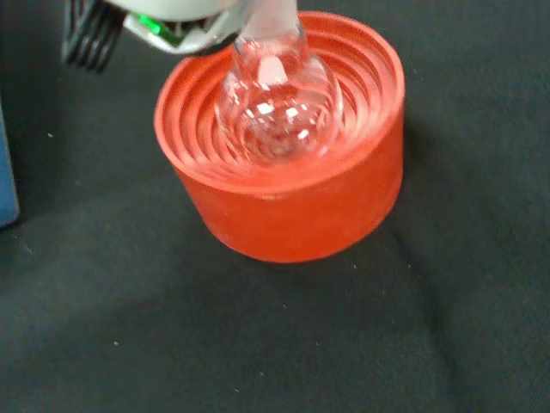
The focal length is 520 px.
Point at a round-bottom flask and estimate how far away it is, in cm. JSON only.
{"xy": [278, 97], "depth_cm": 19.0}
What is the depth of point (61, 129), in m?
0.28
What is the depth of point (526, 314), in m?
0.18
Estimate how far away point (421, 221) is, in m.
0.21
